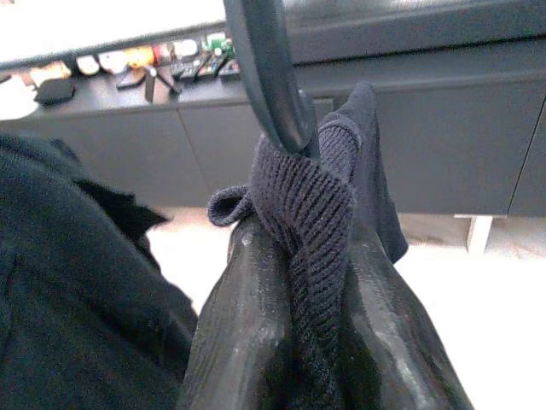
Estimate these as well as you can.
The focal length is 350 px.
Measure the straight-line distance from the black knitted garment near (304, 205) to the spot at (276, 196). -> 0.6 cm
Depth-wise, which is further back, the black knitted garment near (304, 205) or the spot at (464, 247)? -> The spot at (464, 247)
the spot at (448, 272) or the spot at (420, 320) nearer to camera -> The spot at (420, 320)
